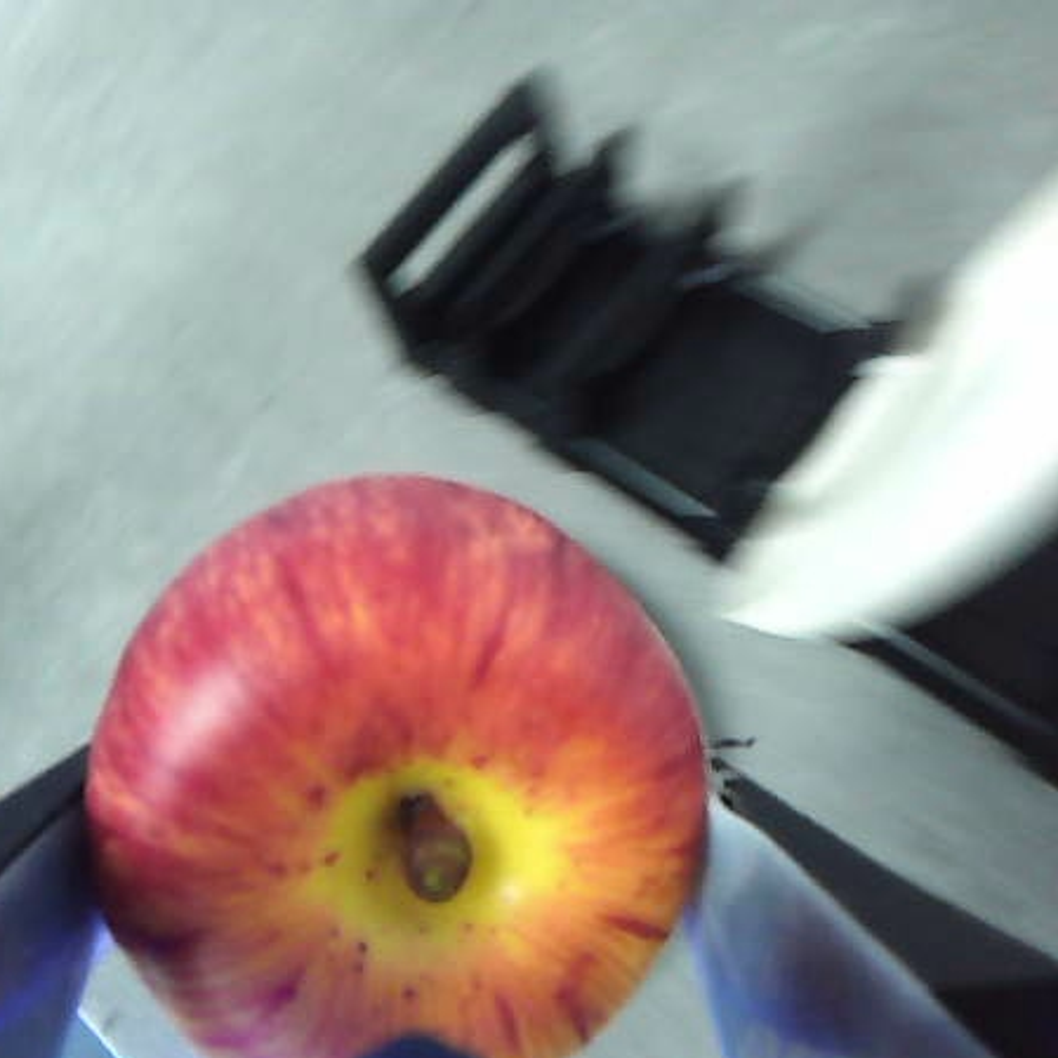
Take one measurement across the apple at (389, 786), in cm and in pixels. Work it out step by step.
Real span ≈ 6.5 cm
Opposite edges: (91, 825), (701, 747)
Span in the image = sqrt((701 - 91)^2 + (825 - 747)^2) = 615 px
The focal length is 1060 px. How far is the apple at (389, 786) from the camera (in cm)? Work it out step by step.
Depth = focal length * real span / span in the image = 1060 * 6.5 / 615 = 11.2 cm
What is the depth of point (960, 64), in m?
0.491
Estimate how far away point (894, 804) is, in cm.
38.3
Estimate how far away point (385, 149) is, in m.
0.559
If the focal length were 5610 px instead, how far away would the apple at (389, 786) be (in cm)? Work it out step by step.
Depth = focal length * real span / span in the image = 5610 * 6.5 / 615 = 59.3 cm
